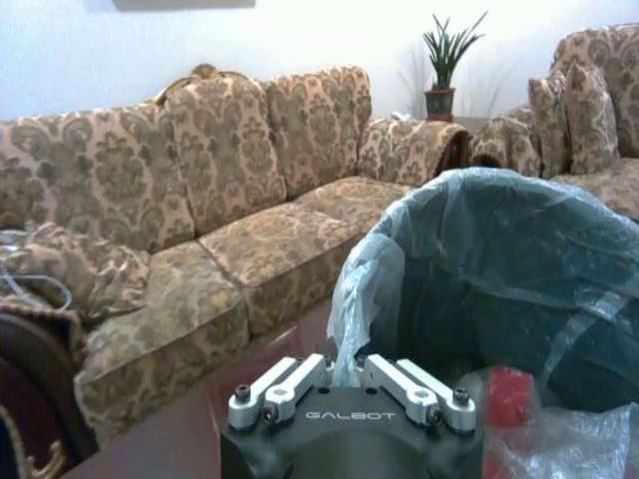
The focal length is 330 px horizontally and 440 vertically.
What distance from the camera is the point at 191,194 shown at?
163.4 cm

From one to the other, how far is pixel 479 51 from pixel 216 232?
3.016 metres

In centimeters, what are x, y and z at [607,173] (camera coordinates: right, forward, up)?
(140.2, 158.8, 25.1)

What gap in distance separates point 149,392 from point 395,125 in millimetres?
1693

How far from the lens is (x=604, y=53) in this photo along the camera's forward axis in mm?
1818

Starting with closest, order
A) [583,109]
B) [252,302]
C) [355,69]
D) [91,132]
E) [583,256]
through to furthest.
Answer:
1. [583,256]
2. [252,302]
3. [91,132]
4. [583,109]
5. [355,69]

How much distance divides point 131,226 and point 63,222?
0.243 metres

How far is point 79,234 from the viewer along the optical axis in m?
1.299

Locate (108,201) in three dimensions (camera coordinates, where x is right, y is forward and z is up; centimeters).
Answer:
(-94.3, 142.5, 13.3)

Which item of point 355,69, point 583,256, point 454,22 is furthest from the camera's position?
point 454,22

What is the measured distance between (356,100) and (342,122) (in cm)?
16.8

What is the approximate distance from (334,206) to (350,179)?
0.387 metres

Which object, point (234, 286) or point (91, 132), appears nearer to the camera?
point (234, 286)

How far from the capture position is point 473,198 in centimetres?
25.1

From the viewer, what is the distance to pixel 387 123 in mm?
2096

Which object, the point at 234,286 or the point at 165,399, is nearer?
the point at 165,399

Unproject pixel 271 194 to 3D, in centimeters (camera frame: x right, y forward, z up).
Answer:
(-29.5, 186.0, 20.3)

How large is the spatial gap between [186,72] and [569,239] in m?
1.996

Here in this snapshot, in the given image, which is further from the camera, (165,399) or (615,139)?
(615,139)

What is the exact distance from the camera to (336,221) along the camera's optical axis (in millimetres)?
1555

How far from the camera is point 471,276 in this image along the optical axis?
0.280m

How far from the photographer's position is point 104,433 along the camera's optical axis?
100.3cm

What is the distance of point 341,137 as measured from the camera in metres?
2.092
